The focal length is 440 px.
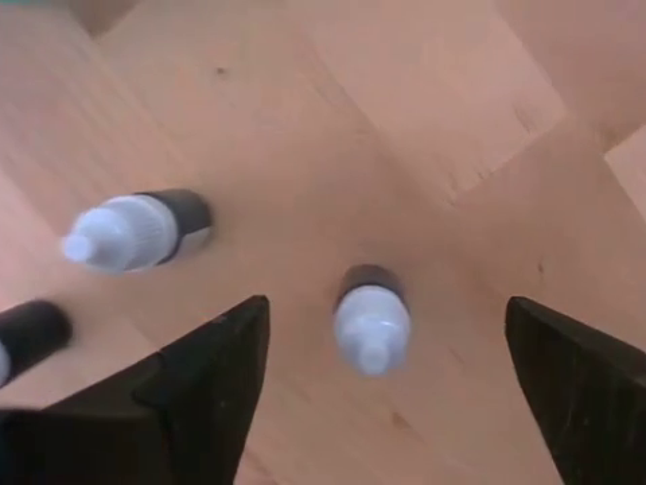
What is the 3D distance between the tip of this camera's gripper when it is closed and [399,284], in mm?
25

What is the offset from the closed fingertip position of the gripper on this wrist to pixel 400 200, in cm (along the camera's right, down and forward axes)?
(0.4, -3.1, 2.0)

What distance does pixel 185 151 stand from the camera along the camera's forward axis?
5.21 inches

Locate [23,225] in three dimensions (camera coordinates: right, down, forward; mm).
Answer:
(-92, -5, 141)

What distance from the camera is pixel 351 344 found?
94 millimetres

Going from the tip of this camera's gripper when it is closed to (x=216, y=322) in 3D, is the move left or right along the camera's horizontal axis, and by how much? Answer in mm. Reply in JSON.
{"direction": "left", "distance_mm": 40}

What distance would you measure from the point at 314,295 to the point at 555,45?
100 mm

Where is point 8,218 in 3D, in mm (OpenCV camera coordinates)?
(-96, -7, 141)

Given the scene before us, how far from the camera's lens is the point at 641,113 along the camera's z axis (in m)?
0.117

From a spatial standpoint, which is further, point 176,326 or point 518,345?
point 176,326

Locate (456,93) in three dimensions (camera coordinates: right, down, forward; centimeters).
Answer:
(3.8, -4.2, 12.2)

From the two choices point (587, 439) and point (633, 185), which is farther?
point (633, 185)

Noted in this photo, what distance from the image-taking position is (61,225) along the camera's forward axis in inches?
5.49

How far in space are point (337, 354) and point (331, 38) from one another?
0.094 m

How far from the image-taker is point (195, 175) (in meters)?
0.133

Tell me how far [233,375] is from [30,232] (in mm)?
101

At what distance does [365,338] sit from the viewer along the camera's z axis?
0.304 feet

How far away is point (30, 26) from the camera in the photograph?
0.131 metres

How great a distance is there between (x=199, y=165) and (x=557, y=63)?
0.107m

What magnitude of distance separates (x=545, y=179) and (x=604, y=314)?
4.6 centimetres

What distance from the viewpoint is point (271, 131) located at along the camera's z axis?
0.129 m

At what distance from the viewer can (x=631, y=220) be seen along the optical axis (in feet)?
0.400

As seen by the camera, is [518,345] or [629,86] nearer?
[518,345]

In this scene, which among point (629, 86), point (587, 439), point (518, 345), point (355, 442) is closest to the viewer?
point (587, 439)

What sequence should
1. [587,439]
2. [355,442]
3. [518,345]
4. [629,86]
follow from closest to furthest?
[587,439] < [518,345] < [629,86] < [355,442]

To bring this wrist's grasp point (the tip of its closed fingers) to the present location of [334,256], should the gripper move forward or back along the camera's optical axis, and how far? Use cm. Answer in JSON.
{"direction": "forward", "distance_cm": 2.5}

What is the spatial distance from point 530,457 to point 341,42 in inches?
5.53
